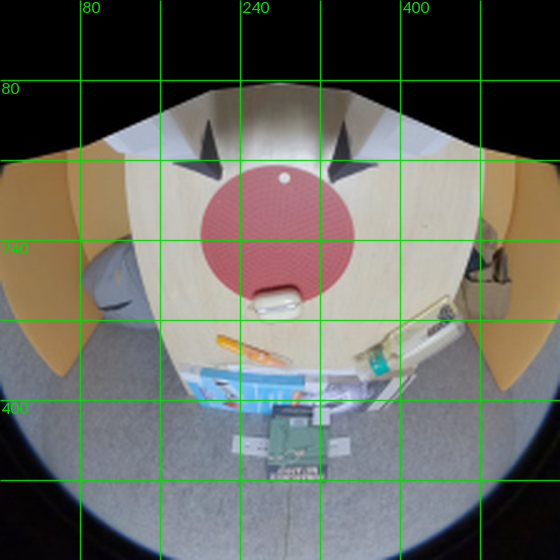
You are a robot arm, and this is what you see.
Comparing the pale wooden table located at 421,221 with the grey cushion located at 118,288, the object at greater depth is the grey cushion.
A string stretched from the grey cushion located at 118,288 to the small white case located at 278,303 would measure 468 millimeters.
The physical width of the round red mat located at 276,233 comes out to 172 millimeters.
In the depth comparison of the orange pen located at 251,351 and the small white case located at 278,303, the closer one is the small white case.
